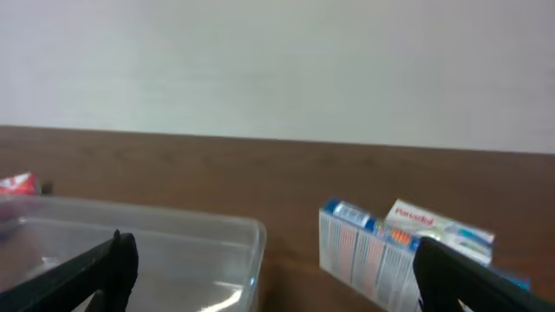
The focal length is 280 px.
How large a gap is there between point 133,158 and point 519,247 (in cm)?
67.0

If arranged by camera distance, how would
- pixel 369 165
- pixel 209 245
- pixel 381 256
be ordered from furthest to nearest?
pixel 369 165 > pixel 209 245 > pixel 381 256

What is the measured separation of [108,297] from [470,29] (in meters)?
0.603

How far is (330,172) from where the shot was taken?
0.529m

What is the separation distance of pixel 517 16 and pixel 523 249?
36.6cm

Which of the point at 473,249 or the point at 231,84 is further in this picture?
the point at 231,84

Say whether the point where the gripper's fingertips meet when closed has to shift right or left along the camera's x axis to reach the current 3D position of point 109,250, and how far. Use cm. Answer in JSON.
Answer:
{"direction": "left", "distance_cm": 4.8}

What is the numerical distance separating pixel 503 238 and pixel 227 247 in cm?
37.1

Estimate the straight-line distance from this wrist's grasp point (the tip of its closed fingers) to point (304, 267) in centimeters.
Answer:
27.9

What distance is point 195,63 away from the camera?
1.940 ft

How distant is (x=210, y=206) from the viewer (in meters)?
0.455

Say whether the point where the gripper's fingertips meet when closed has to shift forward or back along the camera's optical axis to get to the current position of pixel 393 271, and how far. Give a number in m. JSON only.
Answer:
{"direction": "forward", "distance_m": 0.168}

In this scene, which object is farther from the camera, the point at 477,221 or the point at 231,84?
the point at 231,84

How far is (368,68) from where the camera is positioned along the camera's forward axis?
21.06 inches

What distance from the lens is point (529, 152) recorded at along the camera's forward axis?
0.564 metres

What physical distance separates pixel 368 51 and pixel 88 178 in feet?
1.898

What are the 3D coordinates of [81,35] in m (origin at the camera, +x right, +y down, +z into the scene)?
(-0.420, -0.260, 0.604)

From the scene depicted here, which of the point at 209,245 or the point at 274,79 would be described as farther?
the point at 274,79

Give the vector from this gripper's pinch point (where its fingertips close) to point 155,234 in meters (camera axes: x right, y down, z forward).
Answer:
(-0.134, 0.055, 0.220)

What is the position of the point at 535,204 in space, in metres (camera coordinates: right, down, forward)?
(0.408, 0.077, 0.436)

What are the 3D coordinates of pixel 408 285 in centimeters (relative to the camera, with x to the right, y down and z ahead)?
(12.3, 12.1, 25.8)

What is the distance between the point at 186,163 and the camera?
570 mm

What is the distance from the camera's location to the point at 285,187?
49.3 centimetres

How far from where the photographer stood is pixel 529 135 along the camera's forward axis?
54.5 centimetres

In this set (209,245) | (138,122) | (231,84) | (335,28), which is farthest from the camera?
(138,122)

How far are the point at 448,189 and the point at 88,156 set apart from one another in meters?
0.713

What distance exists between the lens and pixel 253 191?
19.23 inches
